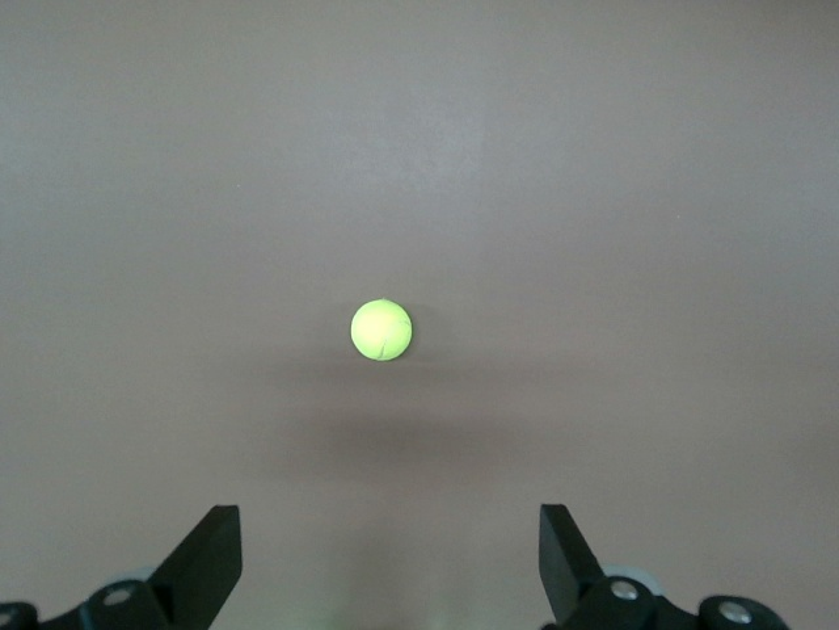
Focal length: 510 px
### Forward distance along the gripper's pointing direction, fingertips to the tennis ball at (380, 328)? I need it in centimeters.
36.8 cm

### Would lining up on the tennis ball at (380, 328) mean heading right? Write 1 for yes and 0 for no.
0

